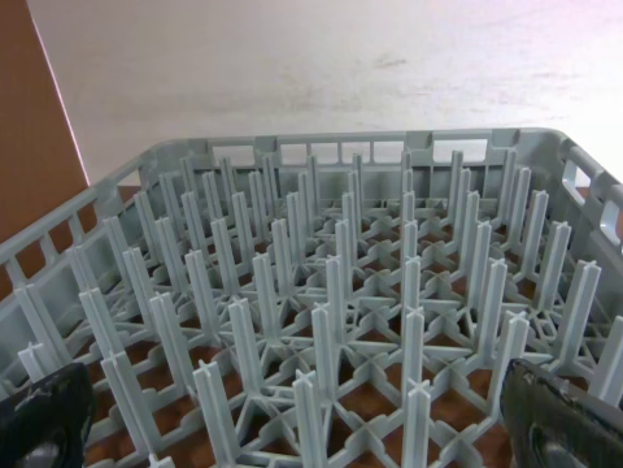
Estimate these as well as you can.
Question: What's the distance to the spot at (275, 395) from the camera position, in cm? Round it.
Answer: 29

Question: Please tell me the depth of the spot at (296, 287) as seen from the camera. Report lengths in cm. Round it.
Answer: 40

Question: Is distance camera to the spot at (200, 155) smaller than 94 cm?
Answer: yes

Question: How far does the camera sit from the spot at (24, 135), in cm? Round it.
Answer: 61

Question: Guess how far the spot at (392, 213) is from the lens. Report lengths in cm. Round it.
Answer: 52

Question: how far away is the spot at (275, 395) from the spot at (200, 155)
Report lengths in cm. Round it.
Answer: 38

